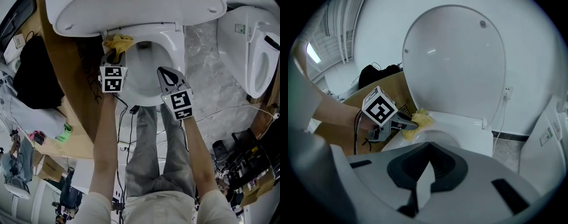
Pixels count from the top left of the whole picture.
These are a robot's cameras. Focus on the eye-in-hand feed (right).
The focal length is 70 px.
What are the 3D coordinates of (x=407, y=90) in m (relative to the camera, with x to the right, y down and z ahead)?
(-0.144, -0.128, 0.403)

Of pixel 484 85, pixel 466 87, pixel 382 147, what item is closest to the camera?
pixel 484 85

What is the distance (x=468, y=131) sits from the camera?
191 millimetres

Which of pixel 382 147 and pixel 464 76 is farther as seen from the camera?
pixel 382 147

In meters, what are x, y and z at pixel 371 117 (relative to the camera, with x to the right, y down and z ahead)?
(-0.133, 0.016, 0.122)

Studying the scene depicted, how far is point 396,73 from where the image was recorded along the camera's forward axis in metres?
0.322

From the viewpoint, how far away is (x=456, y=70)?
164mm

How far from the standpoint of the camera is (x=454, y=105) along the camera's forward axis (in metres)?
0.229

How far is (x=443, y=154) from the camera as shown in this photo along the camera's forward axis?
71 mm

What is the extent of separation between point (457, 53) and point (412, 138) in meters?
0.335

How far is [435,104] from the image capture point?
0.909ft

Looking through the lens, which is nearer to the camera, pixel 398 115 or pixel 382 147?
pixel 398 115

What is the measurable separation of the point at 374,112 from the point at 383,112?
2.0cm

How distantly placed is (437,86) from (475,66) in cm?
13.4

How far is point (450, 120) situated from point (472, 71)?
175 mm

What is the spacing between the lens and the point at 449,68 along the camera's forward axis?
0.170 metres

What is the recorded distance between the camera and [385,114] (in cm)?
14.3
